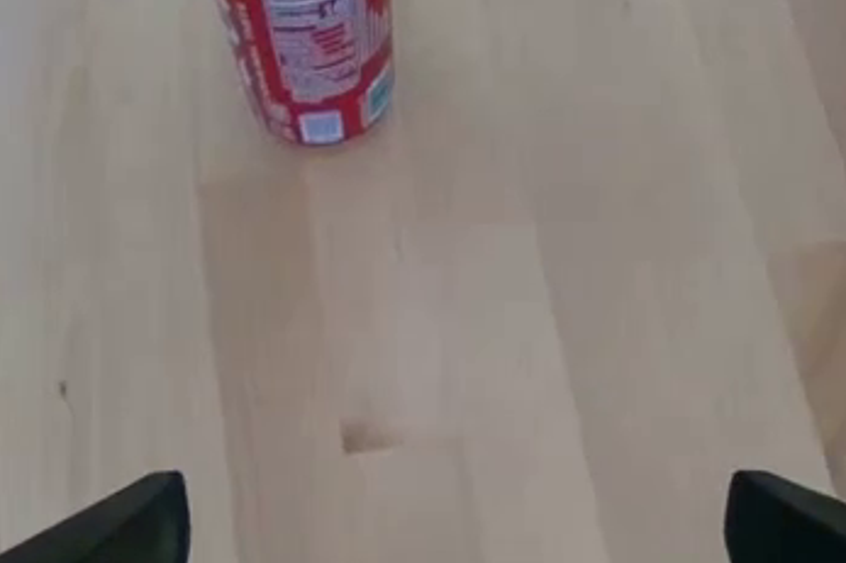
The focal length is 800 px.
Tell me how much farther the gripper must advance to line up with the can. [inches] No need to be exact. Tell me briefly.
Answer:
Close to 8 in.
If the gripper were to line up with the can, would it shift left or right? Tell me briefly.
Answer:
Left for the can.
